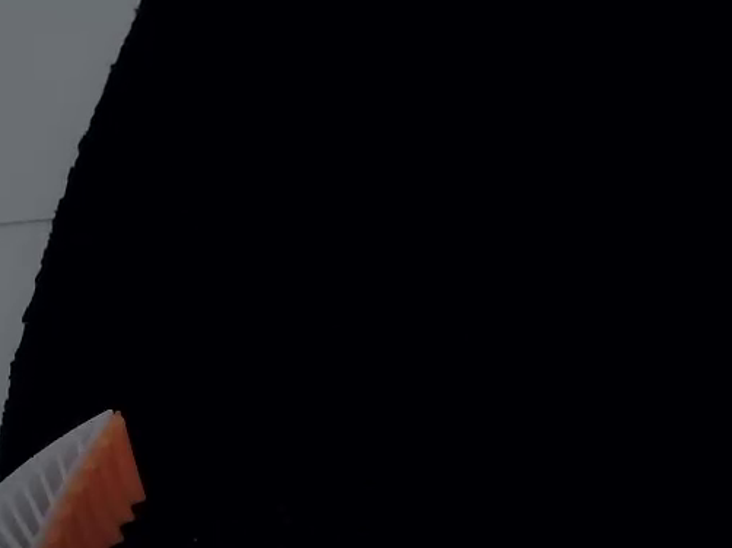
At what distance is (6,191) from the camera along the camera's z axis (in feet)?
1.005

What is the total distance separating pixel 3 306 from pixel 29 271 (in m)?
0.017

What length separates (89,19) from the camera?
35.2cm

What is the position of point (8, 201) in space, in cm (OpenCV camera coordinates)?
(-15.3, -3.2, 30.3)

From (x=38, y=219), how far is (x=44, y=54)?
0.106 metres

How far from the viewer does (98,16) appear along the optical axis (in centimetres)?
35.2

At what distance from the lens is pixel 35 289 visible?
0.270m

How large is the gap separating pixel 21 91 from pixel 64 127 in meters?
0.049

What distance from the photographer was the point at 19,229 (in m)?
0.293

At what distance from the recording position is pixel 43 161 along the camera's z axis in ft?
1.014

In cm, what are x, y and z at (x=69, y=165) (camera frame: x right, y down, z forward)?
(-12.3, -4.5, 30.4)

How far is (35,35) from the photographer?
1.174ft

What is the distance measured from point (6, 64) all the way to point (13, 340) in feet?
0.532

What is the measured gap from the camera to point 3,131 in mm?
325

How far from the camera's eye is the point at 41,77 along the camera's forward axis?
338mm

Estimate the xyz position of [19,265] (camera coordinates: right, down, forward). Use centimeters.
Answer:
(-13.7, -0.4, 28.4)

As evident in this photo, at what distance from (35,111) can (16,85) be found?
29 millimetres
